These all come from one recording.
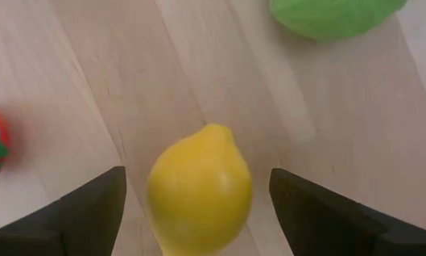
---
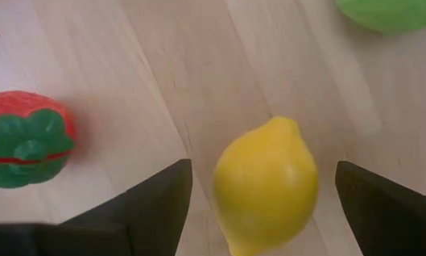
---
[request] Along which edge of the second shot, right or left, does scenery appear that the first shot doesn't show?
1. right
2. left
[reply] 2.
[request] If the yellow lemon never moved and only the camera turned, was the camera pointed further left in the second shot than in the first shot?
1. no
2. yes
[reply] 2.
